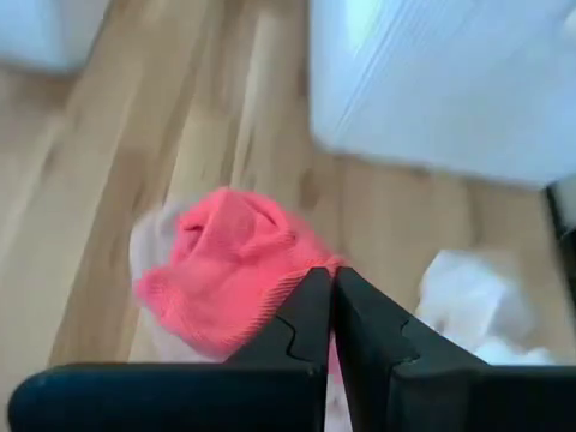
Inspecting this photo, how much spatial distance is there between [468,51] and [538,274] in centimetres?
22.9

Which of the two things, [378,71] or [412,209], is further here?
[412,209]

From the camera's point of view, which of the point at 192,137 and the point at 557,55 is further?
the point at 192,137

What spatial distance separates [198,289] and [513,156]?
0.320 m

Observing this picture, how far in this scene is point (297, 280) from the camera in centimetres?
11.2

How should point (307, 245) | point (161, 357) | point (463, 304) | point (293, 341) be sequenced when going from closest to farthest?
1. point (293, 341)
2. point (307, 245)
3. point (161, 357)
4. point (463, 304)

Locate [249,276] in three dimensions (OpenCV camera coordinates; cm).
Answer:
(-1.2, 1.8, 11.9)

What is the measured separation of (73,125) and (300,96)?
0.626 ft

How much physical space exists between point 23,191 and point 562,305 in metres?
0.442

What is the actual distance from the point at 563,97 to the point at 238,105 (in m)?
0.246

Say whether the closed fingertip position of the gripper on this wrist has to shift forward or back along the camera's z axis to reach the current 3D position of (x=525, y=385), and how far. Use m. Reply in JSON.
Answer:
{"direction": "back", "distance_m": 0.075}

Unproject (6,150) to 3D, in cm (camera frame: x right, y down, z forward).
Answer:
(-19.5, -4.5, 27.3)

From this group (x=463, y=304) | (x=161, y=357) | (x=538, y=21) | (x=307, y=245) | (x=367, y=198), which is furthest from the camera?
(x=367, y=198)

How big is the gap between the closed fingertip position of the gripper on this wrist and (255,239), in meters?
0.030

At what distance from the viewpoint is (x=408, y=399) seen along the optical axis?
0.054 m

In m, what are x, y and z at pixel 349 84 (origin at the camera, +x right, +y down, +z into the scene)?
(0.043, -0.091, 0.268)

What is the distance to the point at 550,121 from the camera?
0.285 meters

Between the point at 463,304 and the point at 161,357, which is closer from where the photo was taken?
the point at 161,357

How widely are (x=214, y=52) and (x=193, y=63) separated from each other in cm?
2.4

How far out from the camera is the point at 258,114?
0.342 metres

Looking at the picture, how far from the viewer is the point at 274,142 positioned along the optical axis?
33.4 cm

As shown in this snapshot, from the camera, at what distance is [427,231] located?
0.336 m

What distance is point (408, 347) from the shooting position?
0.062m

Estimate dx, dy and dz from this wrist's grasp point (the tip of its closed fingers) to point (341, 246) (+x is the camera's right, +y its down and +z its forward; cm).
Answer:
(3.0, 0.4, 19.9)

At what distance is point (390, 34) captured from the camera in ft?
0.726

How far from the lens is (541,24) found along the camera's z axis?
0.205 meters

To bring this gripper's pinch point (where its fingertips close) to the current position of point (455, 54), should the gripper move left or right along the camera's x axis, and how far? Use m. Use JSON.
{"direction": "right", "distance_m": 0.088}
